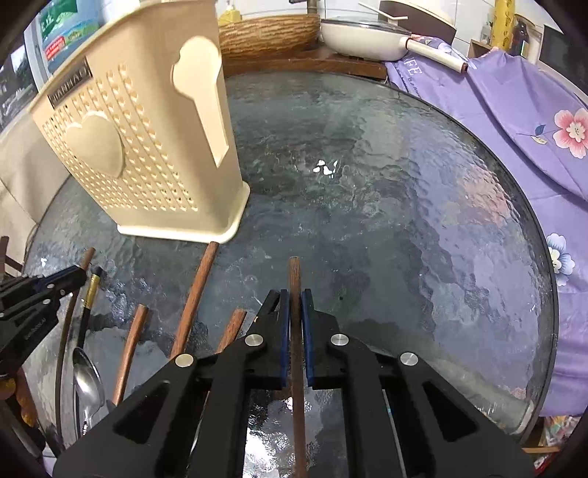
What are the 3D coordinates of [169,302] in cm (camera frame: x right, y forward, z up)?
(-8.7, 13.7, -4.6)

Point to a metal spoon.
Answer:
[86,382]

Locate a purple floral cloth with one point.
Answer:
(515,121)

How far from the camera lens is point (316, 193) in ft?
0.604

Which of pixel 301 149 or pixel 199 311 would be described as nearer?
pixel 199 311

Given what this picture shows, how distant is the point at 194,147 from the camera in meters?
0.099

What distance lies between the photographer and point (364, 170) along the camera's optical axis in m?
0.199

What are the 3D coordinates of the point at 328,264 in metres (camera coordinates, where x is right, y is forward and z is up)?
(0.023, 0.148, -0.018)

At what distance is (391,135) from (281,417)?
0.962ft

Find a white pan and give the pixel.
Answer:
[363, 40]

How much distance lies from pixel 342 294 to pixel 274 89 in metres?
0.367

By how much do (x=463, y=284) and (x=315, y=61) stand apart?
0.632 meters

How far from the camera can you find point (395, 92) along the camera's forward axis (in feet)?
1.086

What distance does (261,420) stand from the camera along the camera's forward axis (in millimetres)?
95

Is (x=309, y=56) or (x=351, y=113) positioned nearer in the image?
(x=351, y=113)

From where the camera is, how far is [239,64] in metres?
0.513

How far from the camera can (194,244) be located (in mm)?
163

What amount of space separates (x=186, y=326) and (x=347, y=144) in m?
0.224

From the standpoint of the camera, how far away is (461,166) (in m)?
0.205

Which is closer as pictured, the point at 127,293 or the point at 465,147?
the point at 127,293
